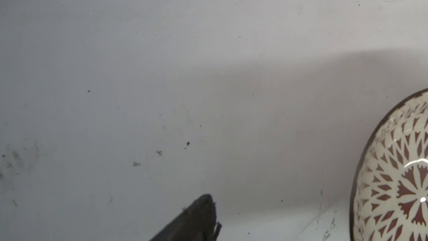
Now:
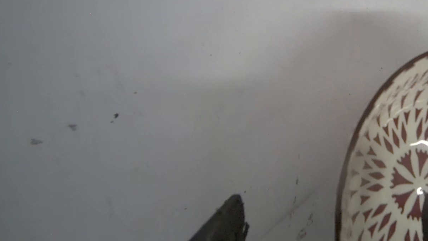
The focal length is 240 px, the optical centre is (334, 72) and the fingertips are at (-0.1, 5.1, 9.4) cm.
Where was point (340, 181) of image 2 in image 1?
[352, 192]
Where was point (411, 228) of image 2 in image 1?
[415, 231]
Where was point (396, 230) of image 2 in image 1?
[402, 232]
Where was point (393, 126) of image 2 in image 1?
[396, 147]
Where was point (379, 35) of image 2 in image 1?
[384, 69]
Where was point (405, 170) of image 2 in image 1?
[409, 183]
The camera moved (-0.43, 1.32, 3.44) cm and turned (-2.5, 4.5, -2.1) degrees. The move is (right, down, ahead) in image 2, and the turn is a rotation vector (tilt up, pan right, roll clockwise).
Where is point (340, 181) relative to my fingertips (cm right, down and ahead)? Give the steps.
Match in image 1: (352, 192)
Lens distortion: small
Corrected for the turn = (352, 192) rotated by (2.5, -4.5, 2.1) degrees = (329, 179)
Shift in x = 329 − 340 = -11 px
Pixels from centre = 329 − 334 = -5 px
Depth = (focal length × move right − pixels from centre × move ahead) / shift = (240 × (-0.43) − (-5) × 3.44) / (-11) = (-103.2 − (-17.2)) / (-11) = -86 / (-11) = 7.8 cm
Right of the camera ≈ 0.2 cm
Down from the camera ≈ 3.3 cm
Offset = (right, down, depth) − fingertips = (0.2, 3.3, 7.8) − (-0.1, 5.1, 9.4) = (0.3, -1.8, -1.6) cm
Would the fingertips close on that exact spot? no
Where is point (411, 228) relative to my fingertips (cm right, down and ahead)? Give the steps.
Match in image 1: (415, 231)
Lens distortion: small
Corrected for the turn = (415, 231) rotated by (2.5, -4.5, 2.1) degrees = (387, 216)
Shift in x = 387 − 411 = -24 px
Pixels from centre = 387 − 334 = 53 px
Depth = (focal length × move right − pixels from centre × move ahead) / shift = (240 × (-0.43) − 53 × 3.44) / (-24) = (-103.2 − 182.32) / (-24) = -285.52 / (-24) = 11.9 cm
Right of the camera ≈ 3.9 cm
Down from the camera ≈ 7.3 cm
Offset = (right, down, depth) − fingertips = (3.9, 7.3, 11.9) − (-0.1, 5.1, 9.4) = (4.0, 2.2, 2.5) cm
Would the fingertips close on that exact spot? no
